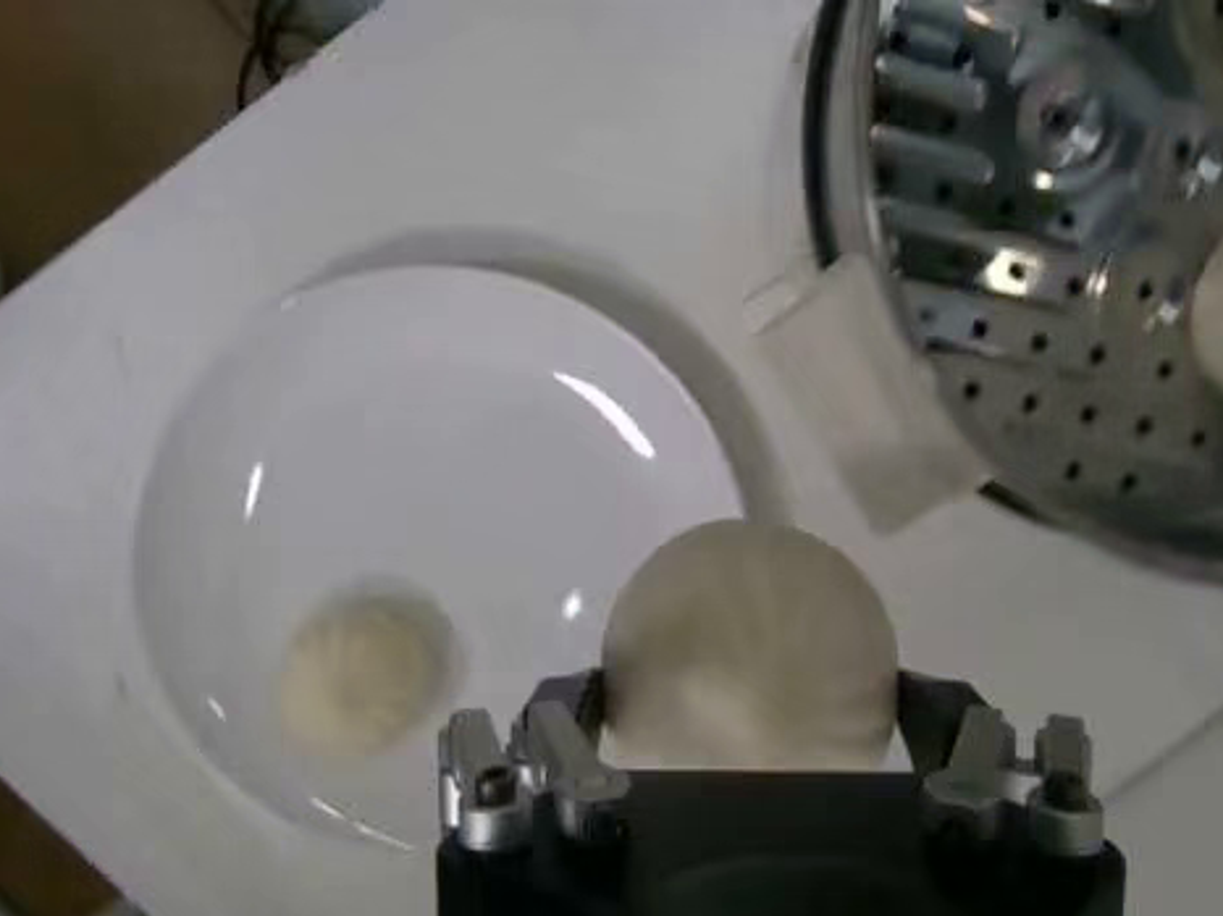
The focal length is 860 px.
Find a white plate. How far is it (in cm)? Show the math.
Pixel: (434, 442)
Opposite edges: (194, 736), (597, 312)
Apparent span = sqrt((597 - 194)^2 + (736 - 312)^2) = 585 px
True span ≈ 31.7 cm
Depth = focal length * true span / apparent span = 860 * 31.7 / 585 = 46.6 cm
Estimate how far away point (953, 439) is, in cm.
27.3
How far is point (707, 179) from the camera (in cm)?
44.7
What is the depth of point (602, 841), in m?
0.15
